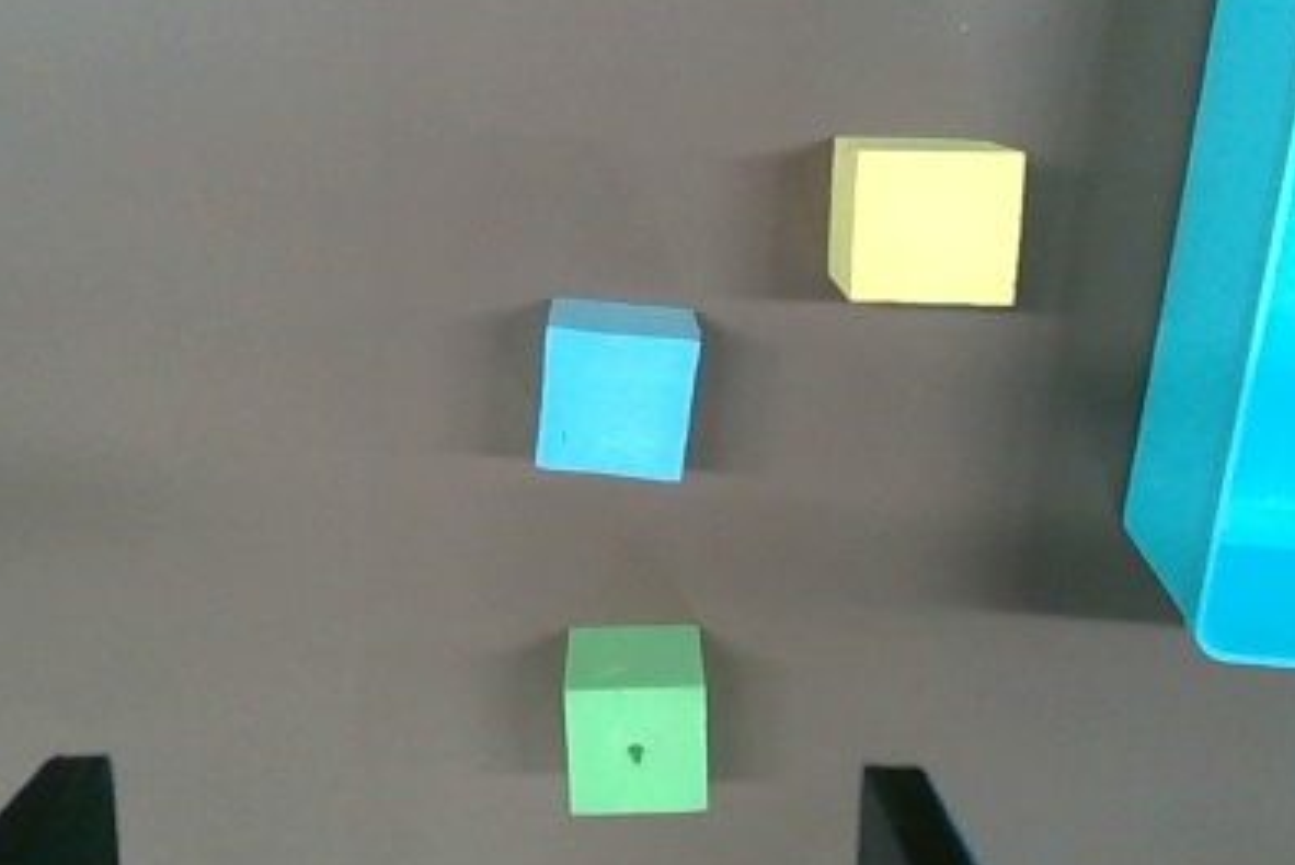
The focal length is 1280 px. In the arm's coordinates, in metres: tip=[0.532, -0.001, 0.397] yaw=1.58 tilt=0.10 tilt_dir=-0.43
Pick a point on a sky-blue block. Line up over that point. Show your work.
Sky-blue block: pixel (622, 360)
Spot straight below the gripper: (586, 282)
Error right in the picture: about 0.016 m
Error up in the picture: about -0.022 m
Picture right, in the arm's axes = (cos(yaw), sin(yaw)) = (cos(1.58), sin(1.58)) = (-0.009, 1.000)
Picture up, in the arm's axes = (-sin(yaw), cos(yaw)) = (-1.000, -0.009)
Move = error right * picture right + error up * picture up = 0.016 * (-0.009, 1.000) + (-0.022) * (-1.000, -0.009) = (0.022, 0.016) m
Target = tip + move = (0.532, -0.001) + (0.022, 0.016) = (0.554, 0.015) m
Distance to move = sqrt(0.022^2 + 0.016^2) = 0.027 m
Already lined up (within 0.02 m)? 0.027 >= 0.02, so no
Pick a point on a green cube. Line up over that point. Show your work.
Green cube: pixel (635, 679)
Spot straight below the gripper: (586, 282)
Error right in the picture: about 0.019 m
Error up in the picture: about -0.165 m
Picture right, in the arm's axes = (cos(yaw), sin(yaw)) = (cos(1.58), sin(1.58)) = (-0.009, 1.000)
Picture up, in the arm's axes = (-sin(yaw), cos(yaw)) = (-1.000, -0.009)
Move = error right * picture right + error up * picture up = 0.019 * (-0.009, 1.000) + (-0.165) * (-1.000, -0.009) = (0.165, 0.020) m
Target = tip + move = (0.532, -0.001) + (0.165, 0.020) = (0.697, 0.019) m
Distance to move = sqrt(0.165^2 + 0.020^2) = 0.166 m
Already lined up (within 0.02 m)? 0.166 >= 0.02, so no
